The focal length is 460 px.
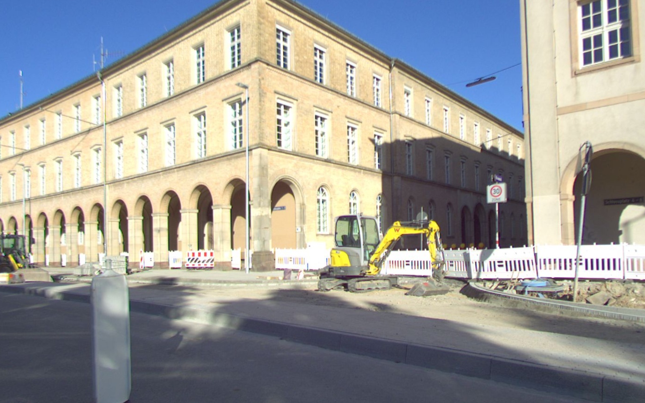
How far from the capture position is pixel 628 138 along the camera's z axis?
1311cm

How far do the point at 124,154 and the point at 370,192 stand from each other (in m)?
16.7

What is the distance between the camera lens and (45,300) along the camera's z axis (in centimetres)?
1208

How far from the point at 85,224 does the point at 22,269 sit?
45.2 ft

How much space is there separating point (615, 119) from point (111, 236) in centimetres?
3000

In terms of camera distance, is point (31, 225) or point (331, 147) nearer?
point (331, 147)

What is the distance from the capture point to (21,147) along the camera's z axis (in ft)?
137

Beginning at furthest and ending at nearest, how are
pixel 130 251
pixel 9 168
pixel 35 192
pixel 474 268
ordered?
pixel 9 168
pixel 35 192
pixel 130 251
pixel 474 268

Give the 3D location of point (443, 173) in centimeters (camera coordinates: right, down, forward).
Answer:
(979, -214, 3802)

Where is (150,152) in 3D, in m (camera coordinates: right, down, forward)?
(-10.78, -2.99, 29.11)

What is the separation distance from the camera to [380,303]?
11.3 metres

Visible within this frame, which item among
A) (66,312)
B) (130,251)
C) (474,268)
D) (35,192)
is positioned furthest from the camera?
(35,192)

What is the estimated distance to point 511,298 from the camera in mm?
11046

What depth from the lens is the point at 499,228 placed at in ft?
155

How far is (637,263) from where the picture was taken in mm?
12685

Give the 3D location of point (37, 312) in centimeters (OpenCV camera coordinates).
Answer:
(-605, 230, 961)

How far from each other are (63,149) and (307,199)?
2350 centimetres

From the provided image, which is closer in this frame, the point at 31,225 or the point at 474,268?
the point at 474,268

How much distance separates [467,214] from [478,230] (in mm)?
7227

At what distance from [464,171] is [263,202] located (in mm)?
24947

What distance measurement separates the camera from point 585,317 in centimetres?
861

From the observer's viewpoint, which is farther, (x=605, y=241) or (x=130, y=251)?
(x=130, y=251)

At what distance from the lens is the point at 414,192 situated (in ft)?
111
